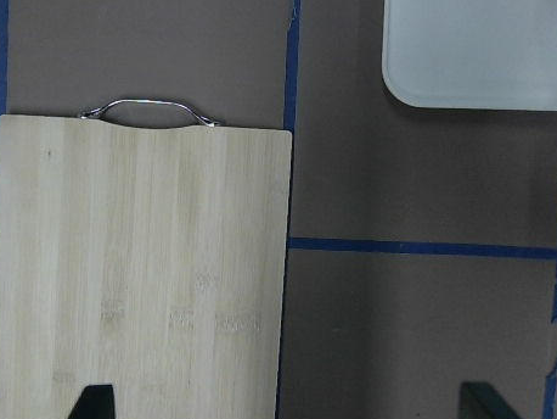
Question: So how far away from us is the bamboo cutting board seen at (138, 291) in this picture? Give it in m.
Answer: ~0.470 metres

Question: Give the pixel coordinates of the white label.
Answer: not in the image

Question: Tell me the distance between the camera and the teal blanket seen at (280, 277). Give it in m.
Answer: not in the image

